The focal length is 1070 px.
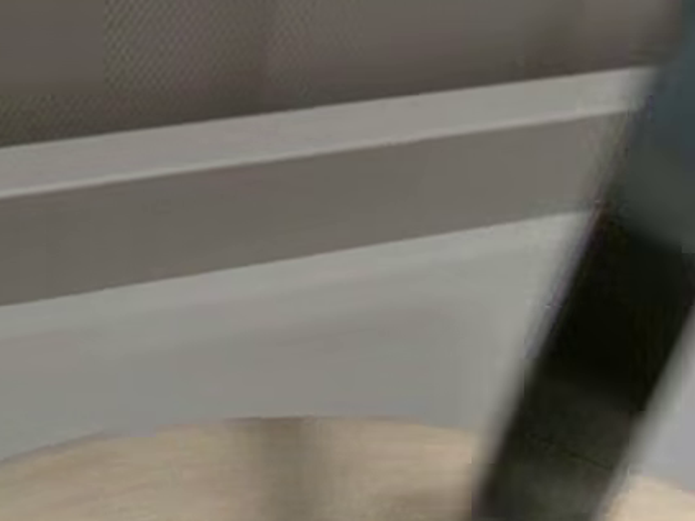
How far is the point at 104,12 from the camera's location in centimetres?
21.4

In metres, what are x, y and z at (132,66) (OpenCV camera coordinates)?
(-0.046, -0.041, 0.225)

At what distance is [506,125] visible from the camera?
22.8 cm

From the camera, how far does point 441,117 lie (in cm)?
22.5

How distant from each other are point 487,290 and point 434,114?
0.126ft

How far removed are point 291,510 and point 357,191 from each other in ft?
0.243

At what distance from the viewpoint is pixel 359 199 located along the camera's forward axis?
224 mm

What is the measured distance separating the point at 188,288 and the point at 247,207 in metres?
0.021

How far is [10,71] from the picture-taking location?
0.214 metres

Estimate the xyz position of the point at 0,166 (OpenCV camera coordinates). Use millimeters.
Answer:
(-66, -18, 197)

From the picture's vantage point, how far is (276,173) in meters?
0.212

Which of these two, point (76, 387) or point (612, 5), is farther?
point (612, 5)

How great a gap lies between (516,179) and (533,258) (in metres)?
0.017

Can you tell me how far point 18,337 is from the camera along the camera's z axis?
0.665ft

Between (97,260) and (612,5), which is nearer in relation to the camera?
(97,260)

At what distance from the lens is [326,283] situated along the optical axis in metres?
0.224
